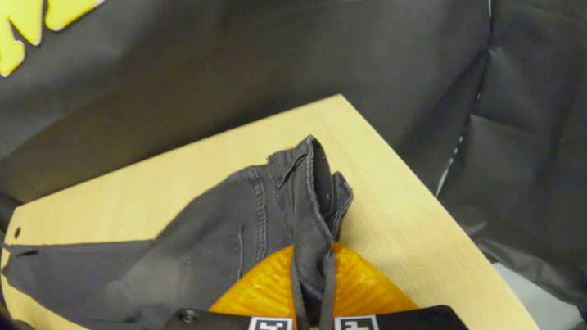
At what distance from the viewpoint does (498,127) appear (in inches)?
20.31

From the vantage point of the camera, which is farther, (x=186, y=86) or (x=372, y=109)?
(x=372, y=109)

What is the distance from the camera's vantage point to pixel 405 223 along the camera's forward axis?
0.757 ft

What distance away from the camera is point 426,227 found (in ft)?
0.727

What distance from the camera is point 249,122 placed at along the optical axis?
443mm

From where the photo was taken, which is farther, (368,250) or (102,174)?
(102,174)

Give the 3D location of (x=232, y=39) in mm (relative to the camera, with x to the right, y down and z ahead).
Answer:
(-92, -202, 332)

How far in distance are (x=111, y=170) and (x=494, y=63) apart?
0.875 m

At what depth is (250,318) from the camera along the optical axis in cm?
6.7

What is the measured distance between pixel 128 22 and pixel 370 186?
1.379 ft

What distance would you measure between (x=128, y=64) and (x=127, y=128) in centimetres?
13.7

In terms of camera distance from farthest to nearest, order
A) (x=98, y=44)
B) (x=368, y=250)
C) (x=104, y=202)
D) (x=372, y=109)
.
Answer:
(x=372, y=109)
(x=104, y=202)
(x=98, y=44)
(x=368, y=250)

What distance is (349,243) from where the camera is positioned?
23.0cm

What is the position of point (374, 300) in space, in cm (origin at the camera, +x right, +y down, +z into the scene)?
(2.8, 5.7, 8.0)

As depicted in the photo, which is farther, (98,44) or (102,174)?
(102,174)

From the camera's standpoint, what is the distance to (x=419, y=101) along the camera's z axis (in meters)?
0.511

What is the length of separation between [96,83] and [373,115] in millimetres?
531

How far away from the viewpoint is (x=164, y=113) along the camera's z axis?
0.398 meters

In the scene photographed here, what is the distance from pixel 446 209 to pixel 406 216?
0.737 metres

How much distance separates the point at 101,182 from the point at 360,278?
52.8 centimetres

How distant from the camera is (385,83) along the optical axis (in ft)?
1.489

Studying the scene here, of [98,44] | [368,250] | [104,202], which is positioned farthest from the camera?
[104,202]

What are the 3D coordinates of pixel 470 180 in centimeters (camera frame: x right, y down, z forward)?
(54.2, 7.0, 67.8)
